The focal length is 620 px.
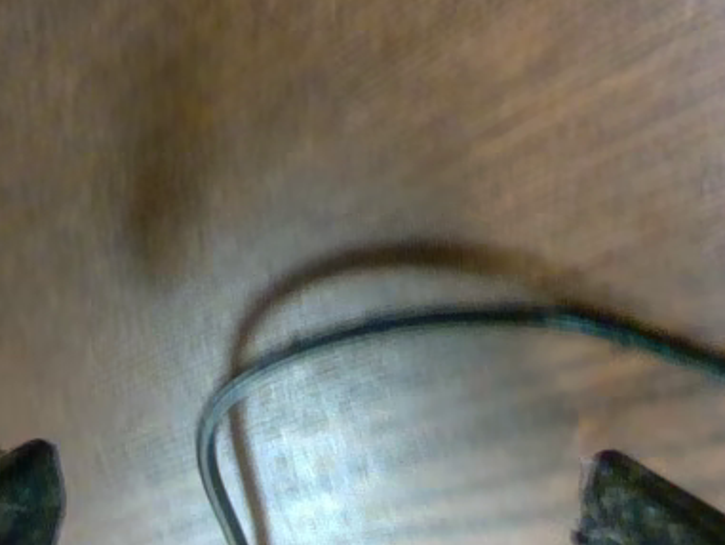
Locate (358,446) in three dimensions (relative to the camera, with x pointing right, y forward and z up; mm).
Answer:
(-1, 113, -31)

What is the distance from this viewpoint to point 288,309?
10.0 cm

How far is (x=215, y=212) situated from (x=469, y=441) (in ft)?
0.189

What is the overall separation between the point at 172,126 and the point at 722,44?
70 mm

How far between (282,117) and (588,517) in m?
0.076

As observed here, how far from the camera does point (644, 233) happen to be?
8.4 cm

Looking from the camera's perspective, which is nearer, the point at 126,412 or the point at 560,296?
the point at 560,296

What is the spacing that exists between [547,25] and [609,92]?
0.011 m

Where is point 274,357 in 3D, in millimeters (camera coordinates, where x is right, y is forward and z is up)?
(-15, 106, -14)

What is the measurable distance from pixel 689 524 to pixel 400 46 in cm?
6.5

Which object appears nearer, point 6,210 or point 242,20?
point 242,20

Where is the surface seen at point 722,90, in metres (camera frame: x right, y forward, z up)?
(0.042, 0.073, 0.021)

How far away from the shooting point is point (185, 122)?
8.6 cm

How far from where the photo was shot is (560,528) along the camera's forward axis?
0.116 meters

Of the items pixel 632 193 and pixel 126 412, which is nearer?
pixel 632 193

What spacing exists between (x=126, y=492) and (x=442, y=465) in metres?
0.070

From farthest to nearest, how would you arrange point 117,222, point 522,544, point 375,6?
point 522,544
point 117,222
point 375,6

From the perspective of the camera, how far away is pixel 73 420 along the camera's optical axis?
0.409 ft

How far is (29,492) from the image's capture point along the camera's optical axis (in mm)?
83

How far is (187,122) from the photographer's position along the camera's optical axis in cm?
8.6

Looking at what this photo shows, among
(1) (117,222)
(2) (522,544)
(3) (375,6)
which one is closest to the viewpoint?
(3) (375,6)

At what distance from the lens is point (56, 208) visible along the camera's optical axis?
98 millimetres

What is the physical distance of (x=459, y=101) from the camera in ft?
0.258
